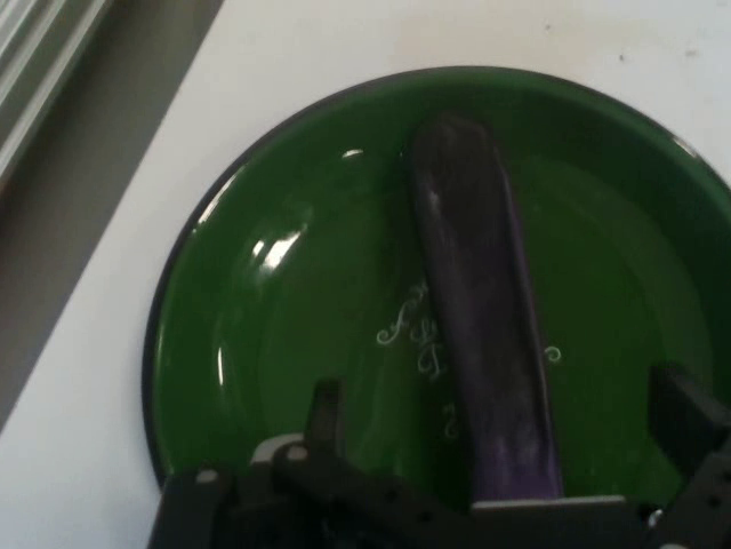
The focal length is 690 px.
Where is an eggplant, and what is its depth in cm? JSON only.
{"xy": [484, 342], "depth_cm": 23.8}
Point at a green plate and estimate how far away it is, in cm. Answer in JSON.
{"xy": [264, 275], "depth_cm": 27.8}
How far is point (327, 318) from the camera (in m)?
0.27
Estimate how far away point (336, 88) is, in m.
0.32
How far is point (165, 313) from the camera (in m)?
0.25
